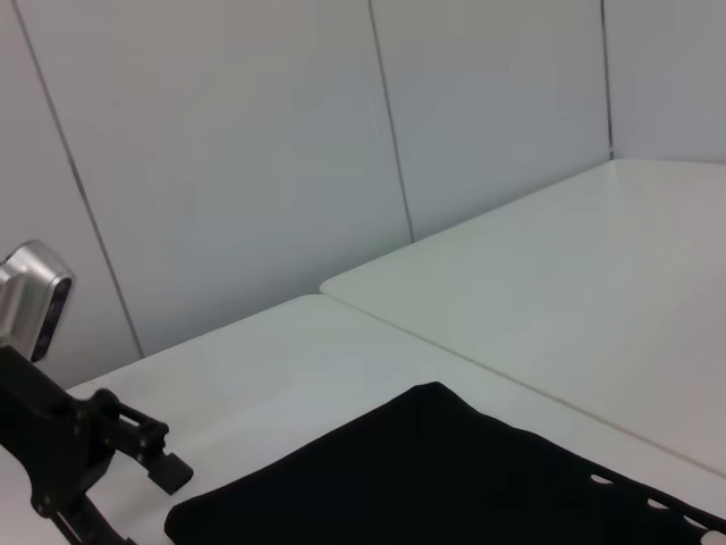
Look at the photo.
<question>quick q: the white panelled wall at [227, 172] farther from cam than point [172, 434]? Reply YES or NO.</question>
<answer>YES</answer>
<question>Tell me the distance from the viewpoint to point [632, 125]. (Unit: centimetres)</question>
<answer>110.7 cm</answer>
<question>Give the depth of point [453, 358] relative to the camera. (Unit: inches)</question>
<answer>25.2 in</answer>
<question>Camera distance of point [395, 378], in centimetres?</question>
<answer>62.6 cm</answer>
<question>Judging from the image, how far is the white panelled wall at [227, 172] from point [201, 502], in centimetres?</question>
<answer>45.4 cm</answer>
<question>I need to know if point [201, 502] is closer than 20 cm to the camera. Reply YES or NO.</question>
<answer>NO</answer>
